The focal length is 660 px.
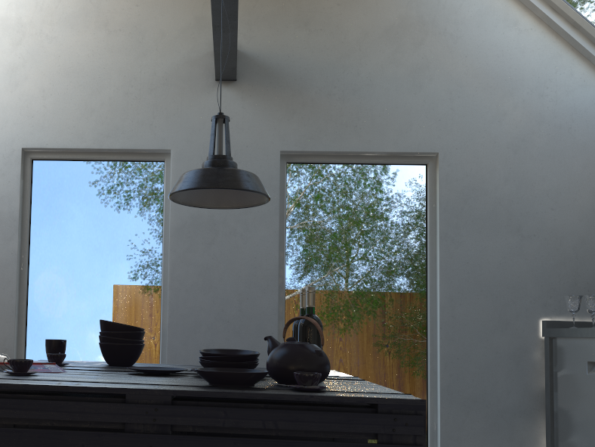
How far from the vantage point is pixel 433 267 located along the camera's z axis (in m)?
4.33

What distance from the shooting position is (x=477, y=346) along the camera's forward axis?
4218 millimetres

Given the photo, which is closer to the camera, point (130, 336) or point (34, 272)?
point (130, 336)

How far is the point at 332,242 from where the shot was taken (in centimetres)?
431

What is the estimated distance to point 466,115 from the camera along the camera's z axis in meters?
4.46

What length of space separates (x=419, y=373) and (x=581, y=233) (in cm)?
130

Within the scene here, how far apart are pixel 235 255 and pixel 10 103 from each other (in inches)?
69.8

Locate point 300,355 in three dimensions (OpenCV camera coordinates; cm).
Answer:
(1, 42, 210)

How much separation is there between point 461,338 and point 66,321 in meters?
2.48

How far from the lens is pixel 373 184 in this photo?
4.40 m

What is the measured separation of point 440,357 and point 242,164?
5.58 feet

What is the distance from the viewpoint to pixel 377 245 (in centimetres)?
434

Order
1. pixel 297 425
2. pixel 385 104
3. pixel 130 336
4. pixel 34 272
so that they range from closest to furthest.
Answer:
1. pixel 297 425
2. pixel 130 336
3. pixel 34 272
4. pixel 385 104

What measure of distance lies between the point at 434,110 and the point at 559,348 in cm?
160

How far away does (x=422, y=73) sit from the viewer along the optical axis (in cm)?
448

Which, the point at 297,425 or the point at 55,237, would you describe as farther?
the point at 55,237

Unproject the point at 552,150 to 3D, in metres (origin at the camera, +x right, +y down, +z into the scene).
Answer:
(1.54, -0.43, 4.47)

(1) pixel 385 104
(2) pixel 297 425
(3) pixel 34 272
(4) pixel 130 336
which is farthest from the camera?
(1) pixel 385 104

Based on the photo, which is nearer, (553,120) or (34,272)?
(34,272)

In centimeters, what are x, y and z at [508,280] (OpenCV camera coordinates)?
(127, 36, 431)

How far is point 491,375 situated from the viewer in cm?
420

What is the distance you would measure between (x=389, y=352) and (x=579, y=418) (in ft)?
3.48

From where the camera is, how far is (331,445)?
5.80 feet
